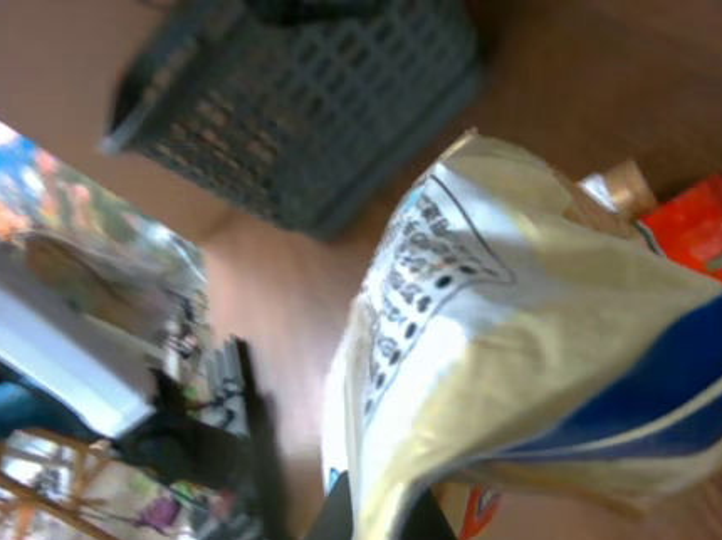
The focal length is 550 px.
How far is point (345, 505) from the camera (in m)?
0.078
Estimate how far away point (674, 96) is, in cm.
48.6
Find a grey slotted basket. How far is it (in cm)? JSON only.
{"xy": [286, 114], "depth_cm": 61.3}
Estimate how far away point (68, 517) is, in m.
2.288
